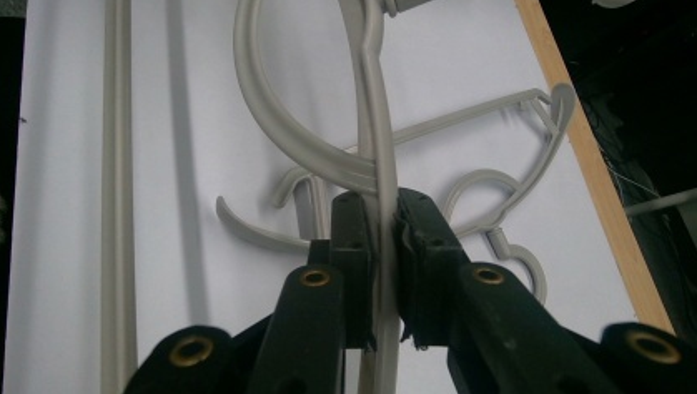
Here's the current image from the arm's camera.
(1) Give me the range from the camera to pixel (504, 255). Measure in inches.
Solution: ~12.3 inches
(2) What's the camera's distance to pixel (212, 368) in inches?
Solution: ~2.0 inches
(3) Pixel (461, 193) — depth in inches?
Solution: ~12.7 inches
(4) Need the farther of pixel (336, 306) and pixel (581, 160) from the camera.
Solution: pixel (581, 160)
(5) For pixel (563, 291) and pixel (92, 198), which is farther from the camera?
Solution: pixel (563, 291)
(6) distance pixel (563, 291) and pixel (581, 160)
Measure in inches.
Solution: ~8.3 inches
